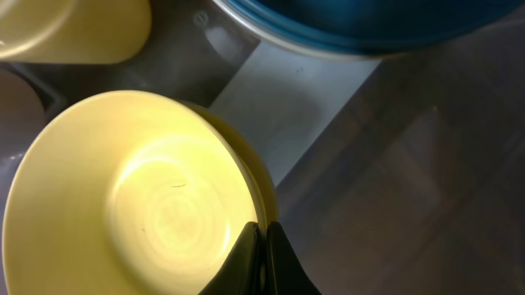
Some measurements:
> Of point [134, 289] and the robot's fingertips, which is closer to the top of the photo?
the robot's fingertips
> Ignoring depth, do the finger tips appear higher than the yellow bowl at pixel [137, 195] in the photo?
no
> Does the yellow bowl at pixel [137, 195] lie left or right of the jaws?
left
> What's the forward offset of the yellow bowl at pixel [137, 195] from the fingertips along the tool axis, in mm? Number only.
52
